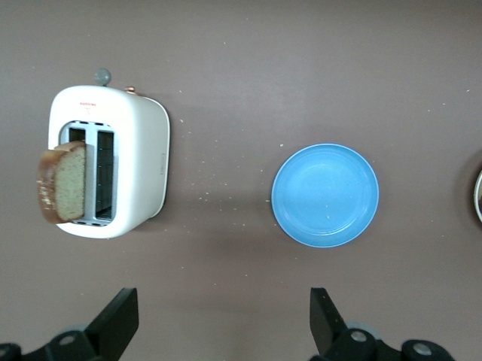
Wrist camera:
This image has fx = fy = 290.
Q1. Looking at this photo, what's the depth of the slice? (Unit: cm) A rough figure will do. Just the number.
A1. 37

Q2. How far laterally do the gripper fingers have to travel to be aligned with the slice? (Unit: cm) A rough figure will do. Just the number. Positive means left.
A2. 22

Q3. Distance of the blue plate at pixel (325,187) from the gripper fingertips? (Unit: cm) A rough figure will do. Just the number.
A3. 43

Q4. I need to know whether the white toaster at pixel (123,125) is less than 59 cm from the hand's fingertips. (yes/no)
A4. yes

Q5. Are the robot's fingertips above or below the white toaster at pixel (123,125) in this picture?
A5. below

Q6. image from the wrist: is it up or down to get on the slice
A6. up

